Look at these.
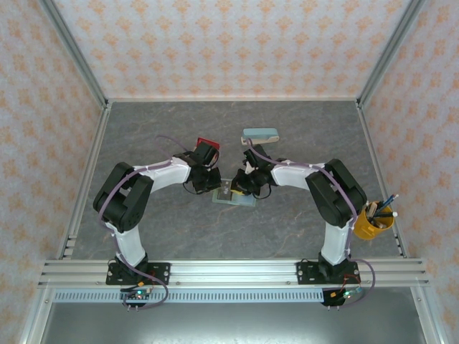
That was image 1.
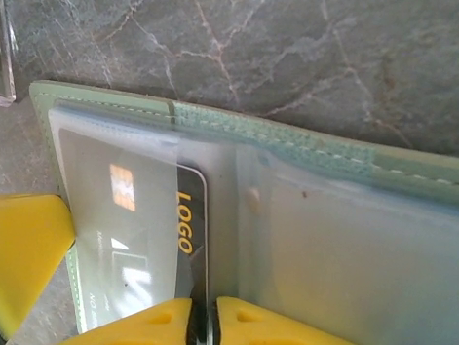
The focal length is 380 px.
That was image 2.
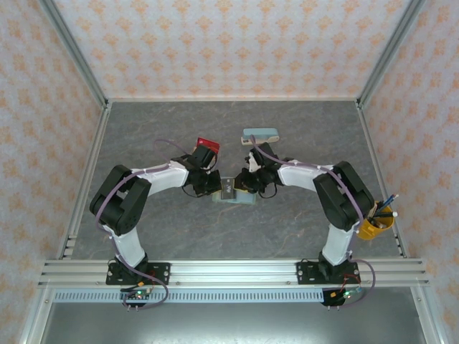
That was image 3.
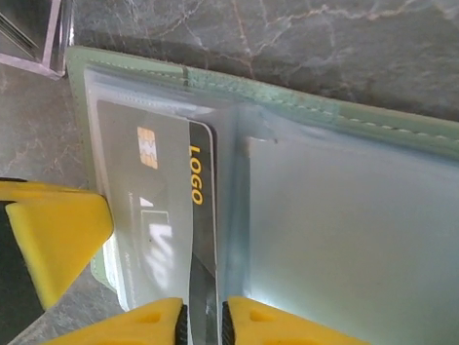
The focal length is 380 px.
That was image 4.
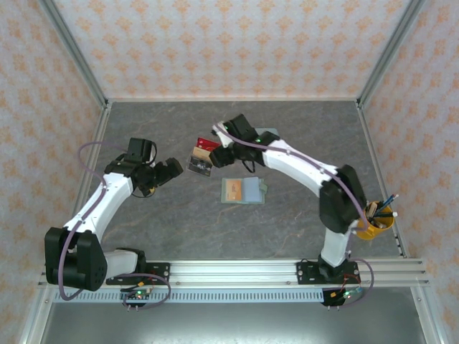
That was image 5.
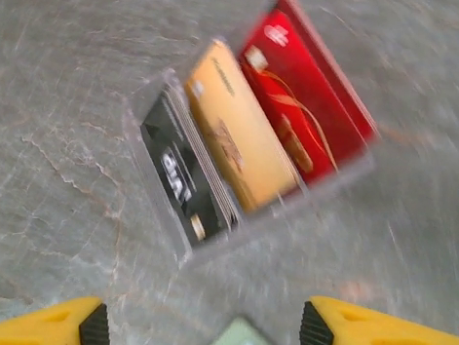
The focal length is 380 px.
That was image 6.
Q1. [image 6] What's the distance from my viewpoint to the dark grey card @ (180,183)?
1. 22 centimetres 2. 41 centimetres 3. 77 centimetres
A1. 1

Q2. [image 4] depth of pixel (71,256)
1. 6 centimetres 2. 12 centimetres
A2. 2

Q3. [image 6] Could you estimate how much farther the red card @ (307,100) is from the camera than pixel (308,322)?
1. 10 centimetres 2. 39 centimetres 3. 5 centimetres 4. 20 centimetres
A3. 1

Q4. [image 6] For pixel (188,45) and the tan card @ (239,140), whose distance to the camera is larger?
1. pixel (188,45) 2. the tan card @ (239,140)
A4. 1

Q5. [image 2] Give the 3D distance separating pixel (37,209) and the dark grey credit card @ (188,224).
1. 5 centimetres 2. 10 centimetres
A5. 1

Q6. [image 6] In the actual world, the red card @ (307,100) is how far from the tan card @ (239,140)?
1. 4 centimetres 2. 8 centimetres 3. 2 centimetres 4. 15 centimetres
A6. 1

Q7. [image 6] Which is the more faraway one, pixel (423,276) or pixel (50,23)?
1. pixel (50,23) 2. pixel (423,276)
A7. 1

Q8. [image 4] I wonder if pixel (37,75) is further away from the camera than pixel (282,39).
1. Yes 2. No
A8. 1

